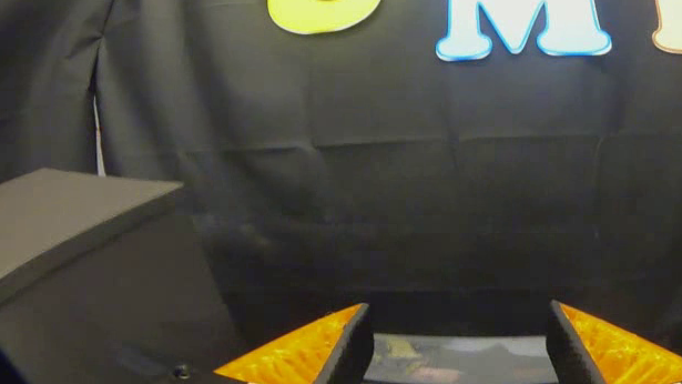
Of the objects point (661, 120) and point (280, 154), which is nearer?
point (661, 120)

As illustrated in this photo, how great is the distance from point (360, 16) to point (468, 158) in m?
0.412

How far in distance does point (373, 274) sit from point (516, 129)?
49.1 cm

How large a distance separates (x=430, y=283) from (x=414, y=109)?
44.5 centimetres

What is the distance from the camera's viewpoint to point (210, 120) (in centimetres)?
81.4

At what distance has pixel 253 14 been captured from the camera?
743 millimetres

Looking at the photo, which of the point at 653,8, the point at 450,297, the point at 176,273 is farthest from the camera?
the point at 450,297

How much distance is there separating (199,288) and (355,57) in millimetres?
596

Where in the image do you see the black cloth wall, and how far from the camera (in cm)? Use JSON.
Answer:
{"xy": [459, 175], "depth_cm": 69.7}

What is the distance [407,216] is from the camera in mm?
763

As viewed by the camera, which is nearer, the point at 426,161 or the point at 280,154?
the point at 426,161

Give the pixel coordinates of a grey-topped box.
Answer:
[49,220]

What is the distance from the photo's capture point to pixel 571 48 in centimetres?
53.7

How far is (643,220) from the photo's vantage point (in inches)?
22.82

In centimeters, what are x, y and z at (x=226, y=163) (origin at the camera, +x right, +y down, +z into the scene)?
(-27.8, -7.0, 83.9)

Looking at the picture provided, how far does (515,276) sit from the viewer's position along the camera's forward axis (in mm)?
720

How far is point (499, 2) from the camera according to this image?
56.6cm

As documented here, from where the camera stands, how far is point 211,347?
0.307m

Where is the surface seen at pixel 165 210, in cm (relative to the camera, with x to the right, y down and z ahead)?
(-14.9, 1.9, 27.8)
